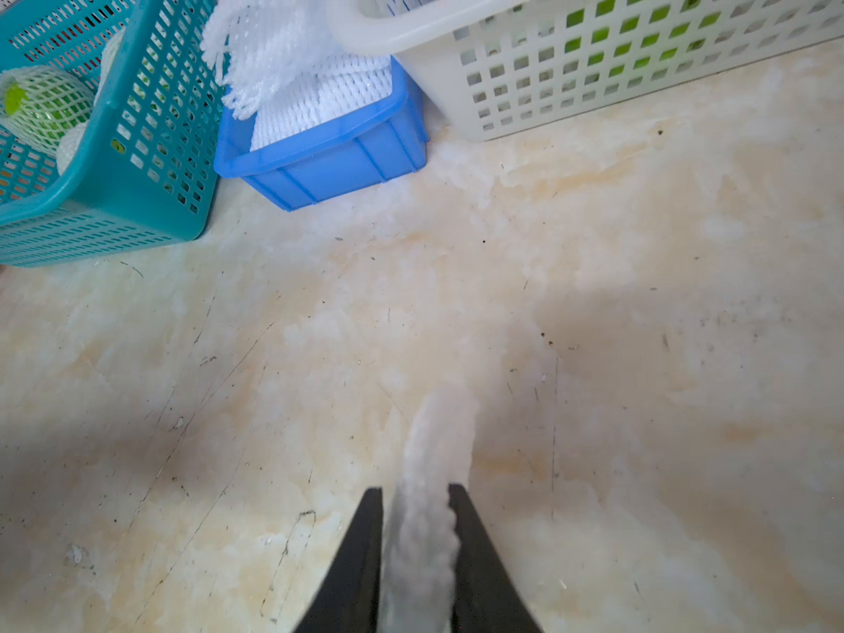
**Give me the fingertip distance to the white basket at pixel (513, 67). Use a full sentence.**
The white basket at pixel (513, 67) sits 17.6 centimeters from the gripper's fingertips.

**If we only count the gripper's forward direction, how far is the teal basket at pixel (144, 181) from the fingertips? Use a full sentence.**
Only counting the approach direction, the teal basket at pixel (144, 181) is forward of the fingertip plane by 19.5 centimeters.

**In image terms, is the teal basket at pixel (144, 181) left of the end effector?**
Yes

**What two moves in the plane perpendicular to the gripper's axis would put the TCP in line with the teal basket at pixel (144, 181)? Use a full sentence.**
To line the gripper up with the teal basket at pixel (144, 181) in its own frame, it should move 18.5 centimeters left and 5.3 centimeters up.

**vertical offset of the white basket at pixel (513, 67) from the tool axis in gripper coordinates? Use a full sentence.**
The up/down move of the end effector in its own frame that lines it up with the white basket at pixel (513, 67) is 10.9 centimeters up.

